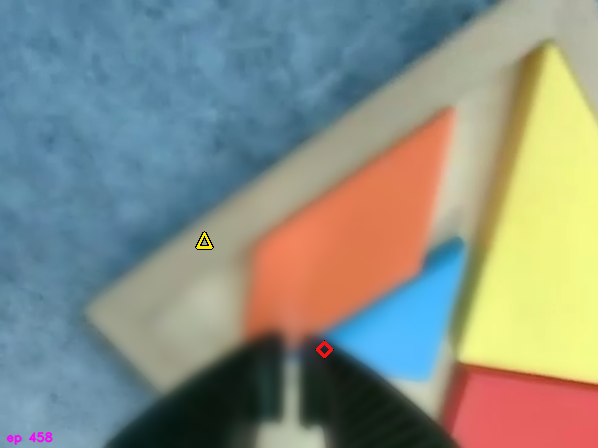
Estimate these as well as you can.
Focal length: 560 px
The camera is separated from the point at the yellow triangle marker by 132 mm.
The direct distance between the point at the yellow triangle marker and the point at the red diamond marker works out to 38 mm.
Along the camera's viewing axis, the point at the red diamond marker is 118 mm out.
